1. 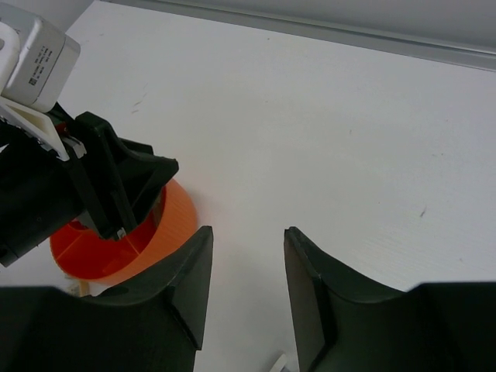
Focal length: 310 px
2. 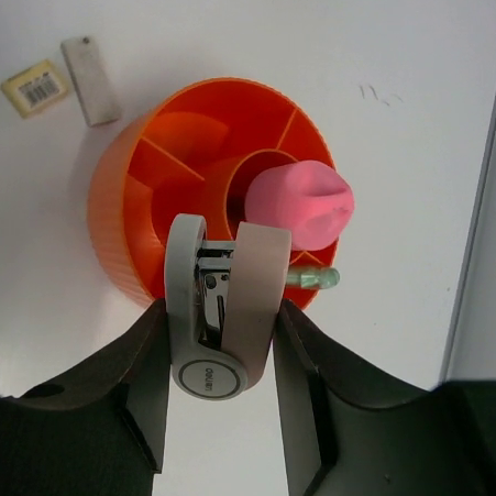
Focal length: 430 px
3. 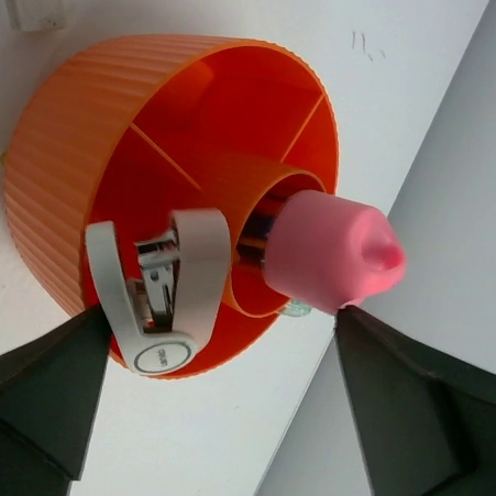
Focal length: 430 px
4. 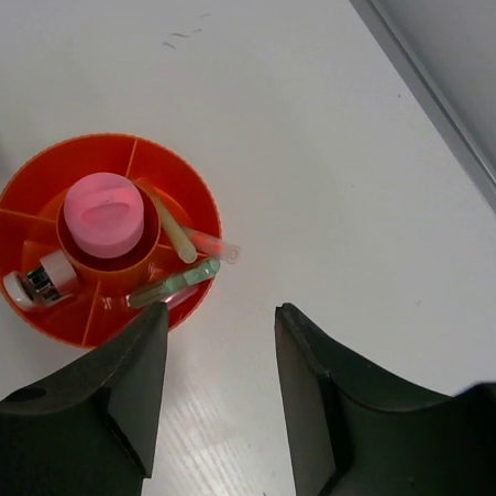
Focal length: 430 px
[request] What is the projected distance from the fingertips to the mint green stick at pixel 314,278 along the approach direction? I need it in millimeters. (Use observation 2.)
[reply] approximately 80mm
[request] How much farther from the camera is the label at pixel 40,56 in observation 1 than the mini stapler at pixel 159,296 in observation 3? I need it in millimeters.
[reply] 21mm
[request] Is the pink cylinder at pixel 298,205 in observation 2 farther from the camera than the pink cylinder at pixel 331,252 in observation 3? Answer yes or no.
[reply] yes
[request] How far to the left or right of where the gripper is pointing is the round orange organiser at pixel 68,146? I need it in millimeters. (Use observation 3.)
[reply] 52mm to the left
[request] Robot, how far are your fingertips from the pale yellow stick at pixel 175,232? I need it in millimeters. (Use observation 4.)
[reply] approximately 147mm
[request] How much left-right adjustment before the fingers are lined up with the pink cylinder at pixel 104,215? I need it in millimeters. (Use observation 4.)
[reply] 62mm to the left
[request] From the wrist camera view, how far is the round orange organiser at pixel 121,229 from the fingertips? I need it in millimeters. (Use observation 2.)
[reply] approximately 85mm
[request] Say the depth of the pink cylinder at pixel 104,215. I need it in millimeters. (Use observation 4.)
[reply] approximately 227mm
